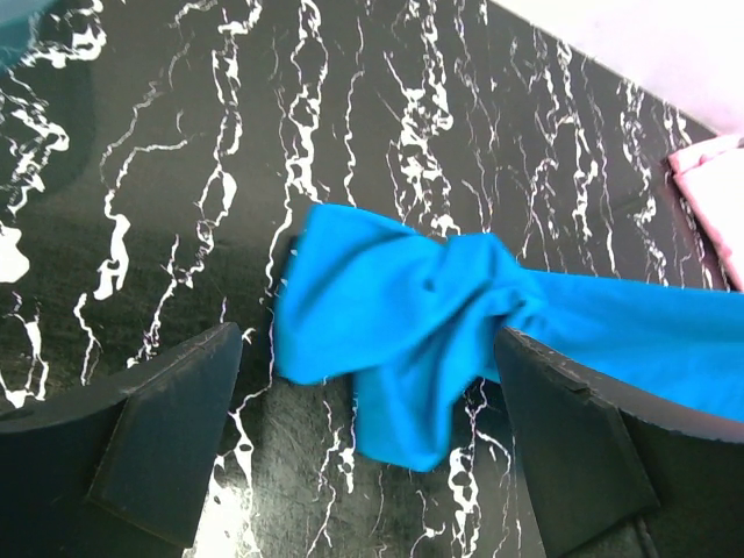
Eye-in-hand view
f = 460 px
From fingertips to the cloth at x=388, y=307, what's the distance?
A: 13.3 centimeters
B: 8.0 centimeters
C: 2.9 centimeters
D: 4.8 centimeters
A
